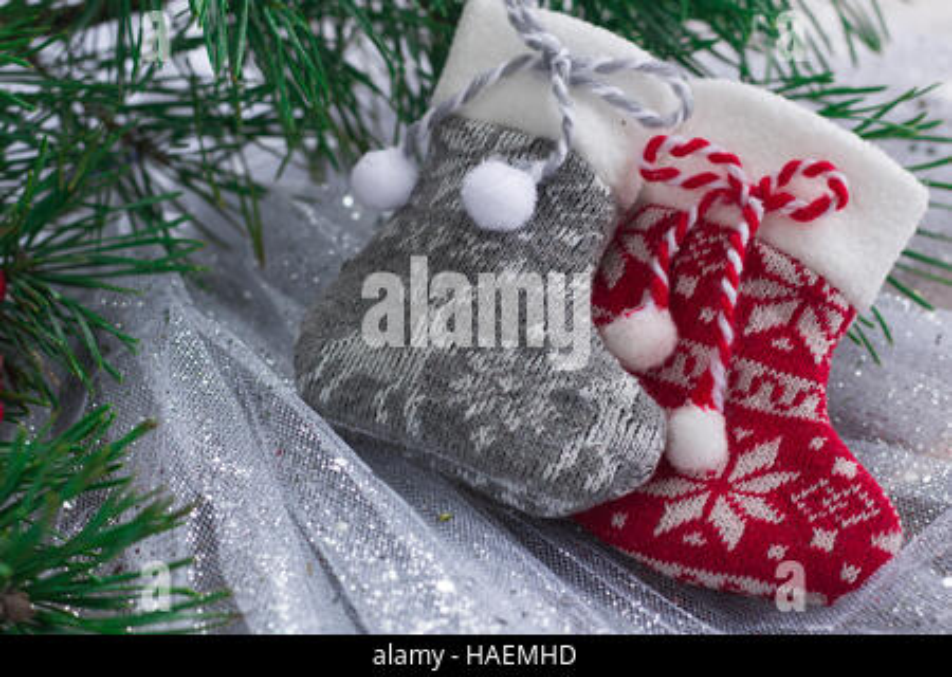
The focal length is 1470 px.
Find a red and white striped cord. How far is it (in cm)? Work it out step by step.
Location: (741, 238)
Edge pixels: (682, 462), (737, 157)
Span in the image = √((737 - 682)² + (462 - 157)²) = 310 px
Physical span ≈ 7.9 cm
Depth = focal length × physical span / span in the image = 1470 × 7.9 / 310 = 37.5 cm
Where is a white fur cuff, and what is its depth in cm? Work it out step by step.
Location: (815, 138)
Edge pixels: (692, 87), (900, 250)
Span in the image = √((900 - 692)² + (250 - 87)²) = 264 px
Physical span ≈ 6.8 cm
Depth = focal length × physical span / span in the image = 1470 × 6.8 / 264 = 37.9 cm
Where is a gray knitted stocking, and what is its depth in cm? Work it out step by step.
Location: (483, 341)
Edge pixels: (411, 197), (576, 510)
Span in the image = √((576 - 411)² + (510 - 197)²) = 354 px
Physical span ≈ 9.0 cm
Depth = focal length × physical span / span in the image = 1470 × 9.0 / 354 = 37.4 cm
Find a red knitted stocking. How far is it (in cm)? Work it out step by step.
Location: (756, 409)
Edge pixels: (688, 180), (781, 582)
Span in the image = √((781 - 688)² + (582 - 180)²) = 413 px
Physical span ≈ 10.5 cm
Depth = focal length × physical span / span in the image = 1470 × 10.5 / 413 = 37.4 cm
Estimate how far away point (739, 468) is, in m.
0.376
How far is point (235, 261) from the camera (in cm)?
48.4
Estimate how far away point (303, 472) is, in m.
0.369
